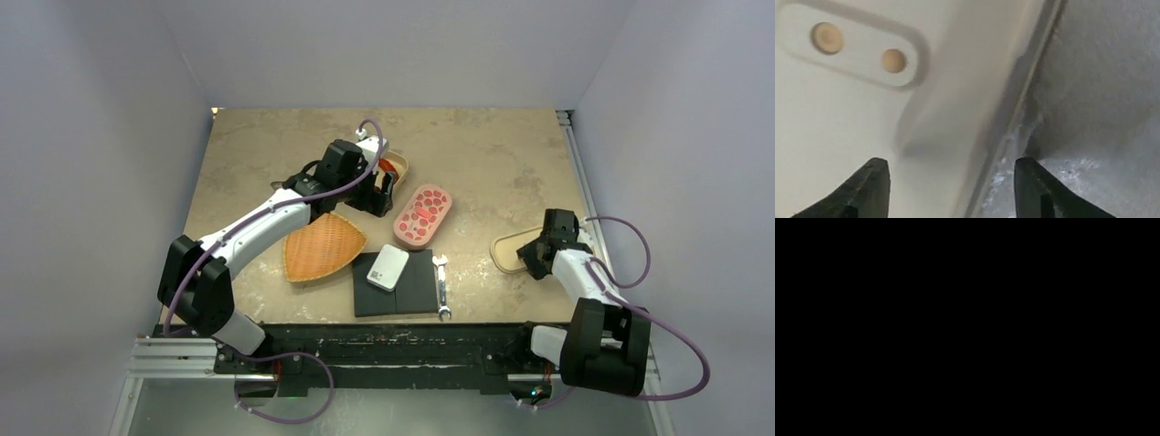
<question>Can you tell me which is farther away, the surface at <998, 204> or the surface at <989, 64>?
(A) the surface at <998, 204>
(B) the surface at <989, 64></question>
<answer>(A)</answer>
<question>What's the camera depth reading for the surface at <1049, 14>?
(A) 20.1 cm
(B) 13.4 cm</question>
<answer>(B)</answer>
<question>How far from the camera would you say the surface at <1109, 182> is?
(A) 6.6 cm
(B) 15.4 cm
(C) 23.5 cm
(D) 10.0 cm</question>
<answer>(B)</answer>
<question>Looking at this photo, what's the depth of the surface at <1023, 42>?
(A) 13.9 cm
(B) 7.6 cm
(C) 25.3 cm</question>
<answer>(A)</answer>
